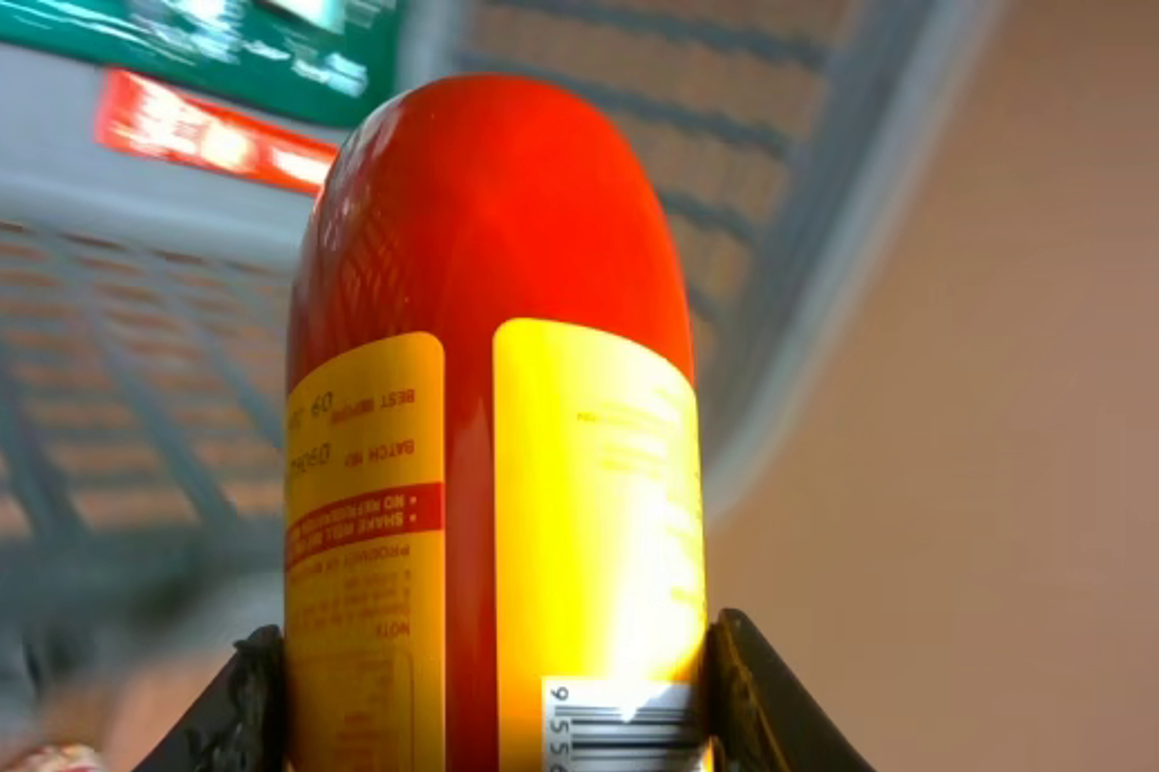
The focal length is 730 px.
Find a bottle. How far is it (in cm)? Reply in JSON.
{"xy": [495, 607], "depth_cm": 7.7}
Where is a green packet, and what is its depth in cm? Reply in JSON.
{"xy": [291, 57], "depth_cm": 33.4}
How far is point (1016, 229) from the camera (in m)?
0.50
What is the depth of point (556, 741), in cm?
7.4
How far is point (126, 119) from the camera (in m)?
0.31
